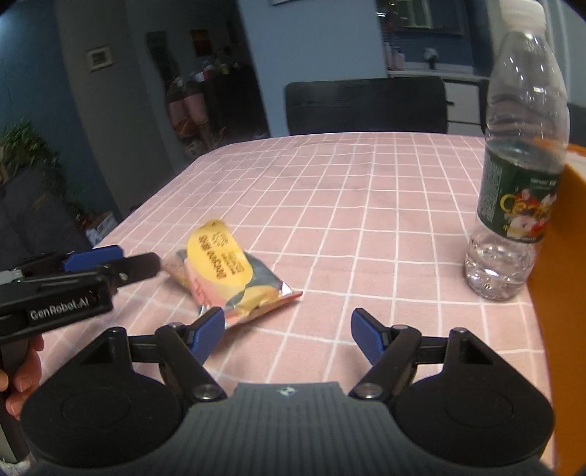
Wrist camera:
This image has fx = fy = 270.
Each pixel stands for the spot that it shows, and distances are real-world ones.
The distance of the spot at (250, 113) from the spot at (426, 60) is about 87.5 in.
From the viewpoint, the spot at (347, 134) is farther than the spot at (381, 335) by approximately 18.8 in.
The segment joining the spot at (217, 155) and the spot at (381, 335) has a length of 25.4 in.
